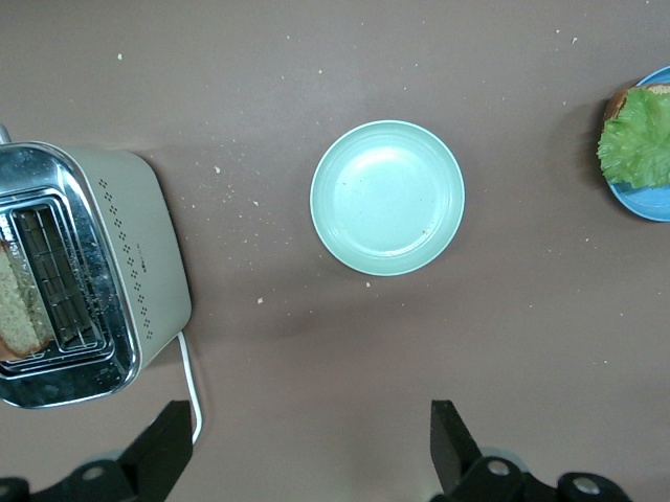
Judging by the image, how wide do you think the blue plate at x=387, y=198 is? Give it in cm.
=> 19.8
How far apart, point to point, are the toaster at x=87, y=232 and the blue plate at x=387, y=198? Give it in cm.
=> 34.5
